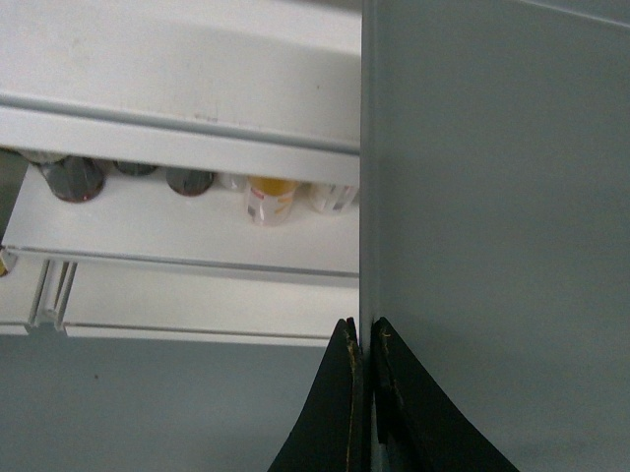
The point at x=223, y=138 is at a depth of 261 mm.
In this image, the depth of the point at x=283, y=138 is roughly 268 mm.
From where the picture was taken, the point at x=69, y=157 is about 436 mm away.
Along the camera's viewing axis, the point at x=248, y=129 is 263 mm out.
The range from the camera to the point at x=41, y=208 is 509 mm.
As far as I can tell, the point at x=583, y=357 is 124 mm from the camera.
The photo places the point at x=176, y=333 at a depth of 736 mm.
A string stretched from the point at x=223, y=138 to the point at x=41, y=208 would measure 388 mm.
